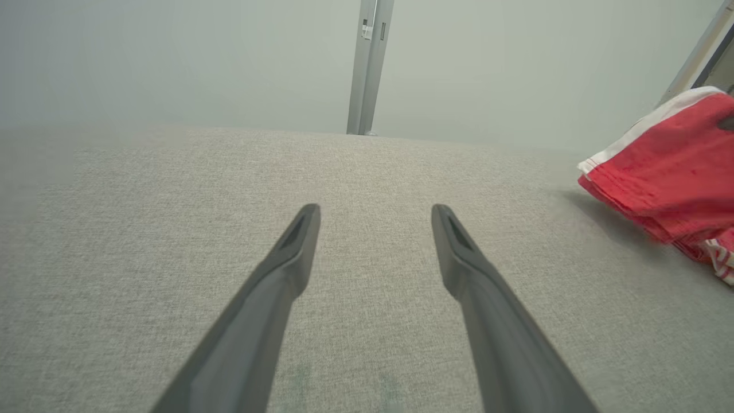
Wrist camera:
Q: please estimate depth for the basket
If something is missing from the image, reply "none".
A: none
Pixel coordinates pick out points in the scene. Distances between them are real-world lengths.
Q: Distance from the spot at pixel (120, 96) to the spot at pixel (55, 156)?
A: 42.9 centimetres or so.
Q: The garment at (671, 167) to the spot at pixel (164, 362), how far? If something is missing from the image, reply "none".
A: It's about 45.6 centimetres.
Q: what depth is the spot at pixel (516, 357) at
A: Looks like 6.1 centimetres.
